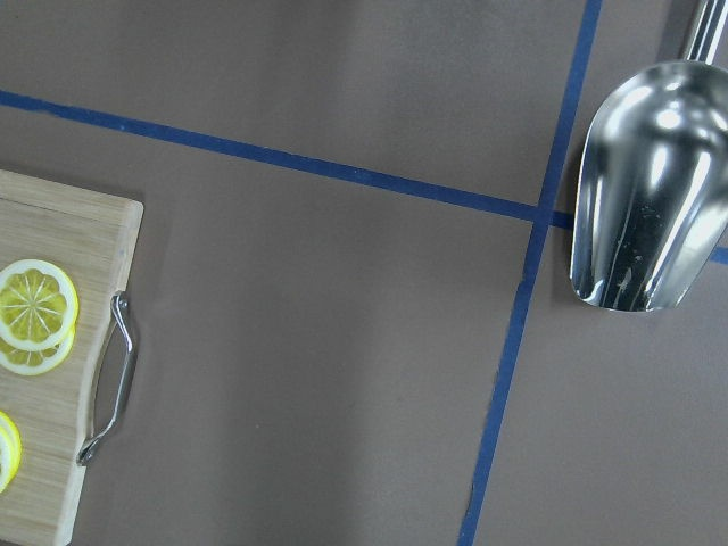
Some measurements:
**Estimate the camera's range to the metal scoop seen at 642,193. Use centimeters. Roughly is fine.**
31 cm

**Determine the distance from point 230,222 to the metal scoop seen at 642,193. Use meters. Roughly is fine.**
0.26 m

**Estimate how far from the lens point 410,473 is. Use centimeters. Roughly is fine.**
35 cm

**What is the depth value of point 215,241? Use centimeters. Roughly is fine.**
36 cm

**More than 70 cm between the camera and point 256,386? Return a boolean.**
false

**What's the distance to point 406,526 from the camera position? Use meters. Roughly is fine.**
0.35 m

